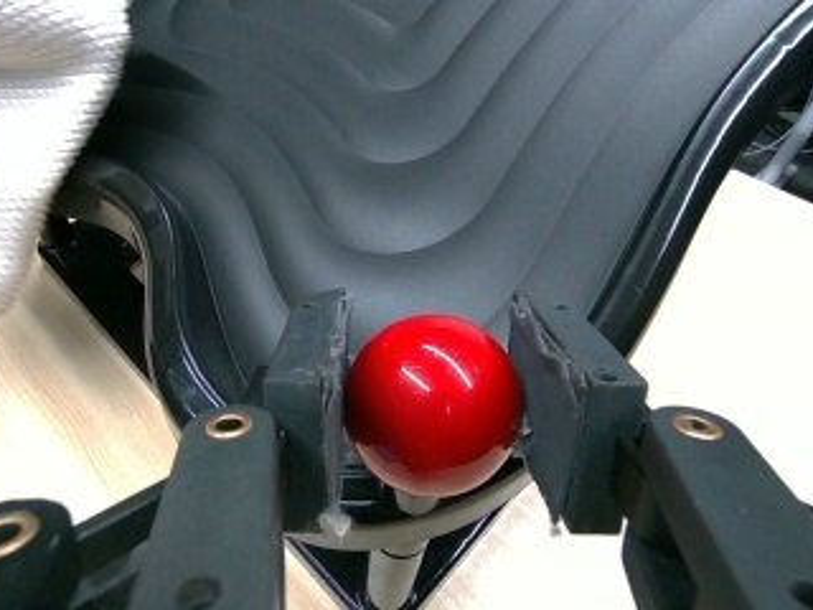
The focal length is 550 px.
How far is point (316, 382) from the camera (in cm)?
7.4
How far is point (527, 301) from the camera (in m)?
0.100
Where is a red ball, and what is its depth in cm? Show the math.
Location: (433, 400)
Edge pixels: (434, 316), (434, 499)
Size in pixels = 499 - 316 = 183 px
Actual size ≈ 3.0 cm
Distance = focal length · actual size / size in pixels = 550 · 3.0 / 183 = 9.0 cm
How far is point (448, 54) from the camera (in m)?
0.168
